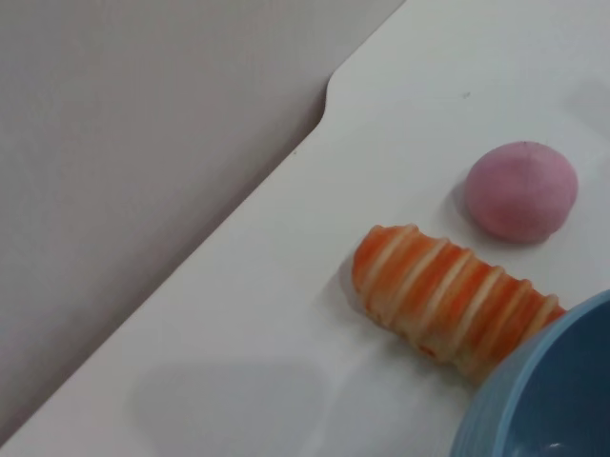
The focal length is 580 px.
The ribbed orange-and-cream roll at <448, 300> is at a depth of 30 cm.
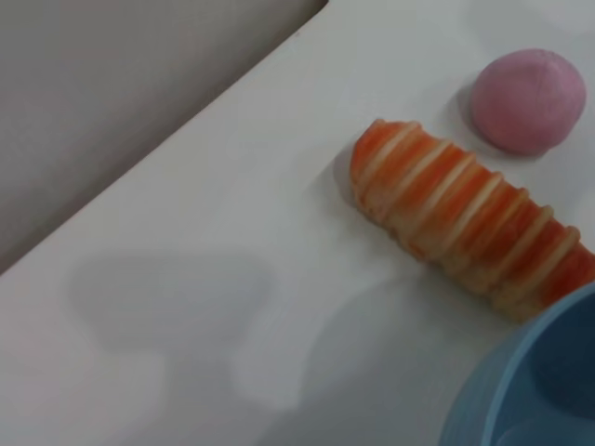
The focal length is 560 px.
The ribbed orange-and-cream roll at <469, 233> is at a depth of 29 cm.
